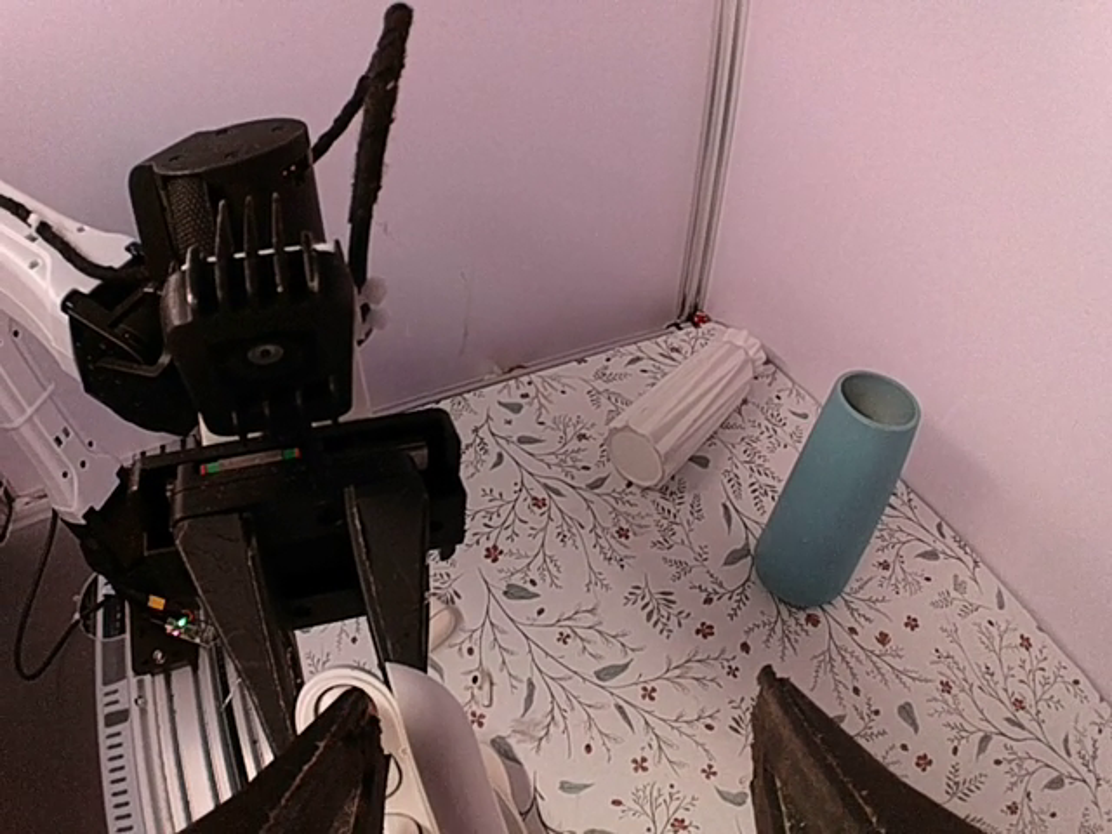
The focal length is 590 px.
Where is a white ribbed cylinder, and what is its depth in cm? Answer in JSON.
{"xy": [662, 430], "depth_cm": 56.8}
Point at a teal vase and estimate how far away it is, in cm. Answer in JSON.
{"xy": [827, 511], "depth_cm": 42.6}
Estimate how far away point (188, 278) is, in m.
0.085
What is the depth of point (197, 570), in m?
0.123
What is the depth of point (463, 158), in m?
0.608
